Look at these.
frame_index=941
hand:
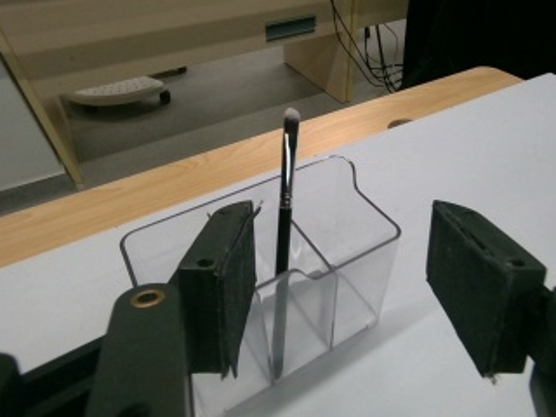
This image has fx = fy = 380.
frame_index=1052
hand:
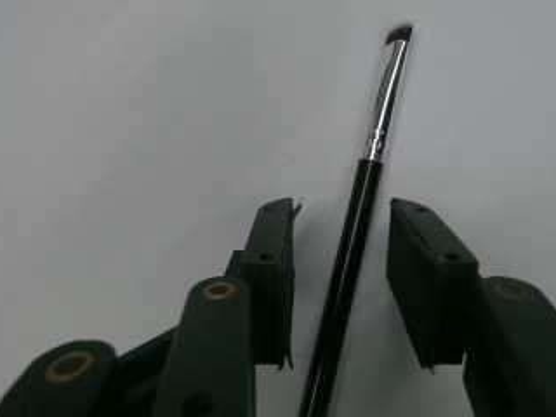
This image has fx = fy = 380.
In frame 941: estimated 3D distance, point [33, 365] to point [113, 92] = 163.4 cm.
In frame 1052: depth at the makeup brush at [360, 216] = 11.0 cm.
